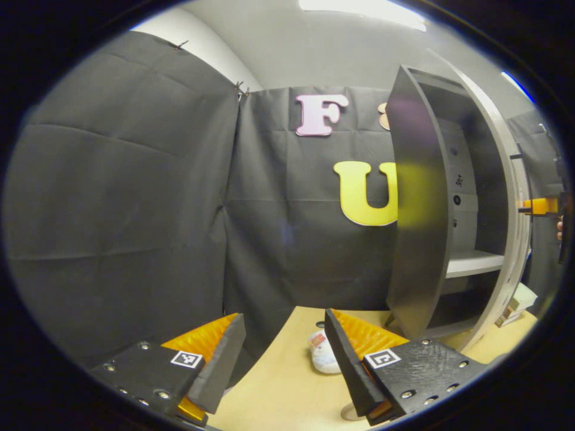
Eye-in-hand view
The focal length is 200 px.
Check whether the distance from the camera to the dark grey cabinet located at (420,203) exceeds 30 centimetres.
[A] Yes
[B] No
[A] Yes
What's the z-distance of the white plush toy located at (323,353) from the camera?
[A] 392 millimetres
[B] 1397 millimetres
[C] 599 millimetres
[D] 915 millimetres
[A] 392 millimetres
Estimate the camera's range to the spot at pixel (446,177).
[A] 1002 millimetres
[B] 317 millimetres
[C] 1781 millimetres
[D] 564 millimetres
[B] 317 millimetres
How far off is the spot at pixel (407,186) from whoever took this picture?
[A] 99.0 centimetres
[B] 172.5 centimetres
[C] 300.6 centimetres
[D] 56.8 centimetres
[D] 56.8 centimetres
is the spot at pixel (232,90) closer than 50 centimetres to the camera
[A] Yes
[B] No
[B] No
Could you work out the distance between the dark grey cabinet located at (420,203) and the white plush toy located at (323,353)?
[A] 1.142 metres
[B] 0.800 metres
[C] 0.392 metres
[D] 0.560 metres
[D] 0.560 metres
